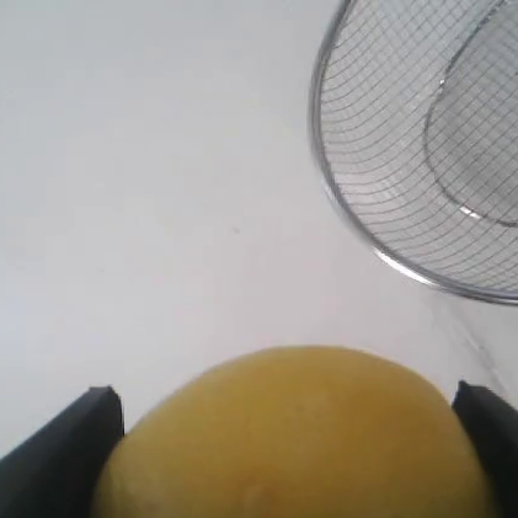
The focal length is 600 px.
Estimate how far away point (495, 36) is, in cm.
33.2
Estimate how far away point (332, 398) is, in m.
0.09
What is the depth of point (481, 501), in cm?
9.2
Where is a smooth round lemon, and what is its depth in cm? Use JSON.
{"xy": [304, 468], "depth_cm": 8.2}
